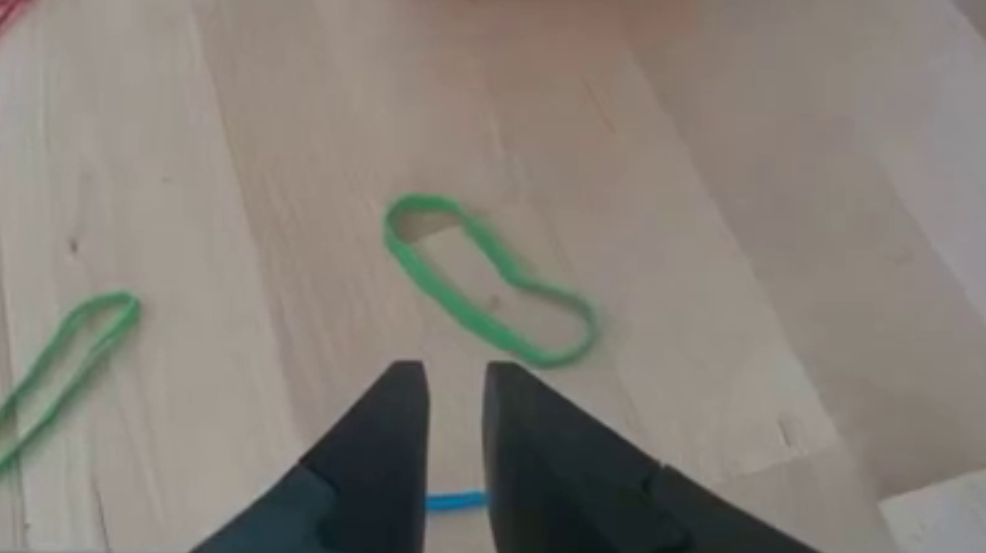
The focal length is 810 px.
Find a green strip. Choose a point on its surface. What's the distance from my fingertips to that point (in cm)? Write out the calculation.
Where the fingertips would meet: pixel (455, 416), depth ≈ 10.9 cm
Green strip: pixel (475, 319), depth ≈ 24.4 cm
Forward = object depth − fingertip depth = 24.4 − 10.9 = 13.5 cm
Right of the fingertips ≈ 1.9 cm
Down from the fingertips ≈ -0.6 cm
Distance = √(forward² + right² + down²) = √(13.5² + 1.9² + (-0.6)²) = 13.6 cm
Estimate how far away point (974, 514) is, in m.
0.196
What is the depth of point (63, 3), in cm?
33.7
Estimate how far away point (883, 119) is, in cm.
23.9
